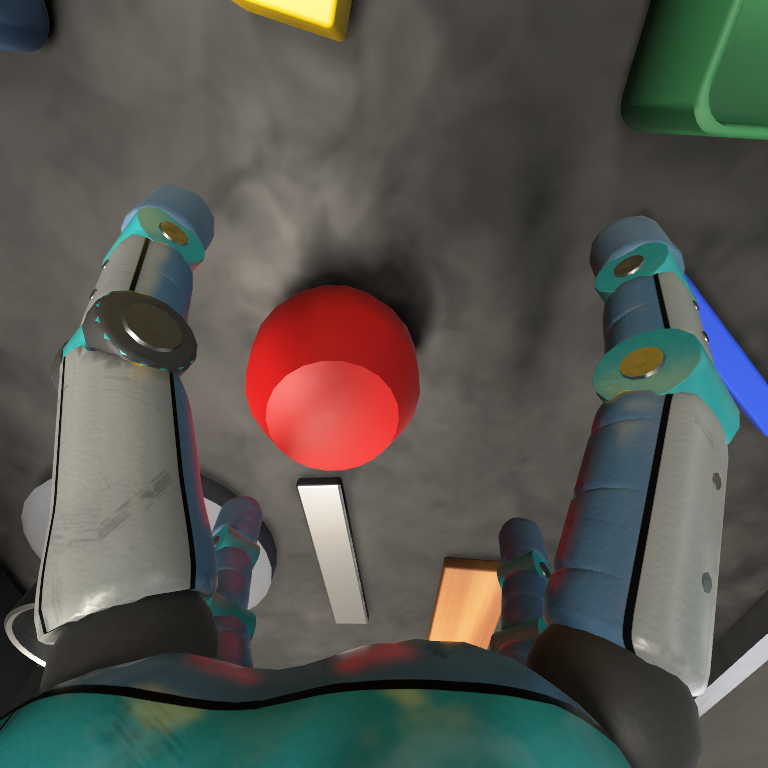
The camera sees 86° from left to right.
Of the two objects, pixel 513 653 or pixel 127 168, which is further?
pixel 127 168

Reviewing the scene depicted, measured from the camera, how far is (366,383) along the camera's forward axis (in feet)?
0.465

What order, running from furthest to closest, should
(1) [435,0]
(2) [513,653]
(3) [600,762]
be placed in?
(1) [435,0] > (2) [513,653] > (3) [600,762]

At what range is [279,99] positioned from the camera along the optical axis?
0.493 ft

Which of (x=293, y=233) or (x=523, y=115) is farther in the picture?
(x=293, y=233)

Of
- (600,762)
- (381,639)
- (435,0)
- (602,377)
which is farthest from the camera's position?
(381,639)

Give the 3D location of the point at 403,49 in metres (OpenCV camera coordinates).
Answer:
(0.007, -0.114, 0.141)

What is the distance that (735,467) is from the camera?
0.233 metres

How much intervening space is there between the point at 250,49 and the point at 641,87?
13.0 centimetres

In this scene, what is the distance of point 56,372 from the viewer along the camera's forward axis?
6.0 cm

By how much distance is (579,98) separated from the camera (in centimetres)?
14.5

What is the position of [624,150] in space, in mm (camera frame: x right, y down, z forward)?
(90, -87, 153)

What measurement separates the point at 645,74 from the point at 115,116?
0.607 feet

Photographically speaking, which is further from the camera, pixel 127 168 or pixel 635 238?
pixel 127 168

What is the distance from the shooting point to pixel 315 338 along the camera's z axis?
0.143 m

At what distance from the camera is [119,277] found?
6.5cm

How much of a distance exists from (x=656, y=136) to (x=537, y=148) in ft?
0.138

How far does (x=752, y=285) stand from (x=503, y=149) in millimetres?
125

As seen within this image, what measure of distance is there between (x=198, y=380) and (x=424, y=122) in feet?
0.537

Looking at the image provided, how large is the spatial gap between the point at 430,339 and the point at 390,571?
0.633 feet

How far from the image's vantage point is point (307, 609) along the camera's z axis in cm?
34.0

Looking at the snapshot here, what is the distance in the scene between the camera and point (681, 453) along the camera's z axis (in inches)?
1.92

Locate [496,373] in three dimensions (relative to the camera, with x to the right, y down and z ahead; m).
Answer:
(0.057, -0.005, 0.208)
